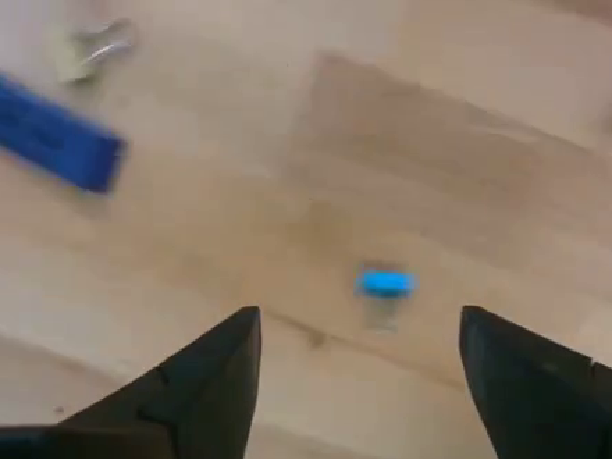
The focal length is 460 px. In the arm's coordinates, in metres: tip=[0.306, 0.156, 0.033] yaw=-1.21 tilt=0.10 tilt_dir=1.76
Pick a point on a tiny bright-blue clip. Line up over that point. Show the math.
Tiny bright-blue clip: at (385, 284)
Going straight down, the gripper lands at: (375, 270)
Gap right in the picture ≈ 0.004 m
Gap up in the picture ≈ -0.004 m
Picture right, in the arm's axes = (cos(yaw), sin(yaw)) = (cos(-1.21), sin(-1.21)) = (0.353, -0.936)
Picture up, in the arm's axes = (-sin(yaw), cos(yaw)) = (0.936, 0.353)
Move = gap right · picture right + gap up · picture up = 0.004 · (0.353, -0.936) + (-0.004) · (0.936, 0.353) = (-0.002, -0.005) m
New position = tip + move = (0.306, 0.156) + (-0.002, -0.005) = (0.304, 0.151) m
Length of the move = √((-0.002)² + (-0.005)²) = 0.005 m
Lined up already (within 0.02 m)? 0.005 < 0.02, so yes
